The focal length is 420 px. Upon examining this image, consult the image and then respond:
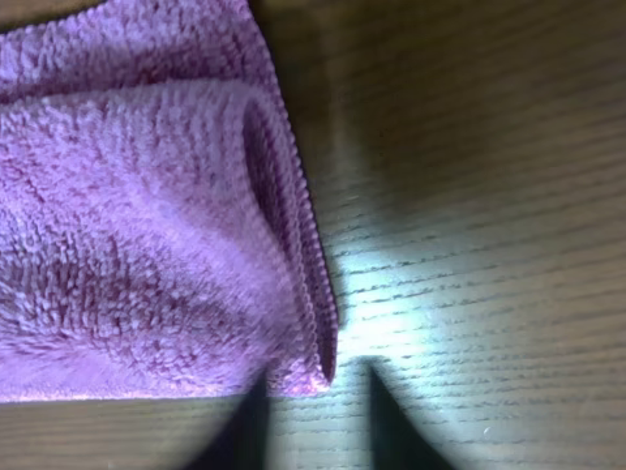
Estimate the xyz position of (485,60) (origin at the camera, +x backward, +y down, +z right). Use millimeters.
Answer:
(-95, -39, 39)

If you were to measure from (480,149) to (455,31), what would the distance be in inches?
1.08

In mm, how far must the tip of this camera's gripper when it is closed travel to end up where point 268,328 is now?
23

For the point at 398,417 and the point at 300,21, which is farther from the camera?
the point at 300,21

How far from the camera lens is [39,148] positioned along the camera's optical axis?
10.6 centimetres

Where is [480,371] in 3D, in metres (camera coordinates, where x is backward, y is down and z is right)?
(-0.127, 0.041, 0.050)

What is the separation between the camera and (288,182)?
10.6cm

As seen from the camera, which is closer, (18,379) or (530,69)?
(530,69)

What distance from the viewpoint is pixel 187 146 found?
96mm

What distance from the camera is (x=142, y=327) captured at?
0.120m

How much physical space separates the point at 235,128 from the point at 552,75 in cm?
7.2

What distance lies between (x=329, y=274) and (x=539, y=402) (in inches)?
2.97

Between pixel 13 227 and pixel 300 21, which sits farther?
pixel 13 227

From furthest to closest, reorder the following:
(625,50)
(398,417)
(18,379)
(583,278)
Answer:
(18,379), (583,278), (625,50), (398,417)

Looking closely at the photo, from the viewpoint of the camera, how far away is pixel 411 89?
3.93 inches

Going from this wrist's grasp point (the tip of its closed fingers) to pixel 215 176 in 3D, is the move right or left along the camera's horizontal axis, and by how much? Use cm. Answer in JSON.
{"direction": "left", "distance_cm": 2.2}

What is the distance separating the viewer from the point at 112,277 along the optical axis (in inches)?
4.66

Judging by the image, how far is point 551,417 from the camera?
129 mm

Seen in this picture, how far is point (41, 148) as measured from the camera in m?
0.105

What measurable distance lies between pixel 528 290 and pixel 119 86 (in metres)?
0.119

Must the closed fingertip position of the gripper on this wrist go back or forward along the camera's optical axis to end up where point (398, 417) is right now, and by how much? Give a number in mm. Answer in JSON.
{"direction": "back", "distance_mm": 27}

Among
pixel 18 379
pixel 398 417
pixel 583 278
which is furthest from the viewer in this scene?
pixel 18 379

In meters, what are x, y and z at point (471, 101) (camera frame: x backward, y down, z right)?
(-0.099, -0.031, 0.037)

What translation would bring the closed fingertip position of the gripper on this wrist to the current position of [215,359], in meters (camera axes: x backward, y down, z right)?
(-0.023, 0.000, -0.027)

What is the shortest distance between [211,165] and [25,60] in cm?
6.0

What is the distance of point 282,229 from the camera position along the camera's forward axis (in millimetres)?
106

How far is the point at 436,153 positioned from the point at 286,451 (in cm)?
11.9
